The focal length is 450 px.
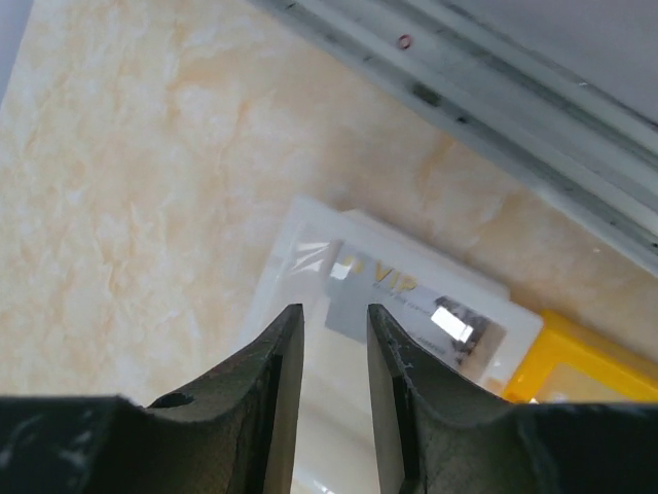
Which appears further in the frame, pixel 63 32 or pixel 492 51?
pixel 63 32

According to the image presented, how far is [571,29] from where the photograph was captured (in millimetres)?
233

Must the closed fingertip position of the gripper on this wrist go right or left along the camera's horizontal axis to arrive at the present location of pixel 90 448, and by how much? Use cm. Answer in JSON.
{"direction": "left", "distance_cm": 1.9}

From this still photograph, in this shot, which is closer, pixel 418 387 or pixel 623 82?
pixel 418 387

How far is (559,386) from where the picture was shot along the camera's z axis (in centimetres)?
17.2

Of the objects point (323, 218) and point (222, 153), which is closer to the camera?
point (323, 218)

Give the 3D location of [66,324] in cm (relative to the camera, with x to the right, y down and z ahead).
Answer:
(-22.9, 6.8, 39.4)

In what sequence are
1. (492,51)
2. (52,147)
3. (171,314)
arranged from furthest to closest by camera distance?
(52,147) → (171,314) → (492,51)

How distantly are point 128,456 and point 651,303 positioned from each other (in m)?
0.26

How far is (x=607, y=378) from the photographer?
167mm

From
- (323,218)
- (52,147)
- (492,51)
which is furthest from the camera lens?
(52,147)

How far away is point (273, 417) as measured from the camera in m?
0.08

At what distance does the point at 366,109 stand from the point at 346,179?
4.3 centimetres

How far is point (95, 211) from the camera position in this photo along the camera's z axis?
0.36 meters

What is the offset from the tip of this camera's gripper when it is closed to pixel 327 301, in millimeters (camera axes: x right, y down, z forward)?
(-3, 13, 133)

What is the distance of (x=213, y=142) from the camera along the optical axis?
31.0 centimetres

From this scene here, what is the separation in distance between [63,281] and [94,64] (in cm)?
18.1

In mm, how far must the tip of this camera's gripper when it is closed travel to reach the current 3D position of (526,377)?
91

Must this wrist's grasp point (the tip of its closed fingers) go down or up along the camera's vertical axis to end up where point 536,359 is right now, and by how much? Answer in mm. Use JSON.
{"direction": "down", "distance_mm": 24}

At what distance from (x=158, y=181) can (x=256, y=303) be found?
0.15 meters

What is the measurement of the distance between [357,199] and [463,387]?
0.20 meters

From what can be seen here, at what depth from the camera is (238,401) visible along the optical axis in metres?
0.07

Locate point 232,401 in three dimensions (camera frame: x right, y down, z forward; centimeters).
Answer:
(-1.5, 2.5, 7.1)

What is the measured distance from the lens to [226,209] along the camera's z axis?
0.31 m

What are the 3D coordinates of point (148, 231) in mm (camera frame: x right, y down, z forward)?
(-137, -12, 344)

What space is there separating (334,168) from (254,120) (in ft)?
0.21

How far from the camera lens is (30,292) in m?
0.41
